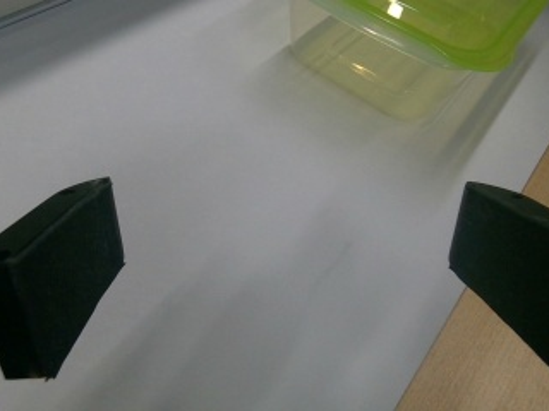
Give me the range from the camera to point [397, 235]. Roughly 6.2 inches.
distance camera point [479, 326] Roughly 5.6 inches.
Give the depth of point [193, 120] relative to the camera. I'd say 6.9 inches.
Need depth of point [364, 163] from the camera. Estimated at 7.0 inches.
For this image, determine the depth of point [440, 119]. Depth: 7.9 inches.
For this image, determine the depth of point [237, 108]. 7.2 inches, roughly.
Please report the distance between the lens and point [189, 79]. Approximately 7.5 inches.
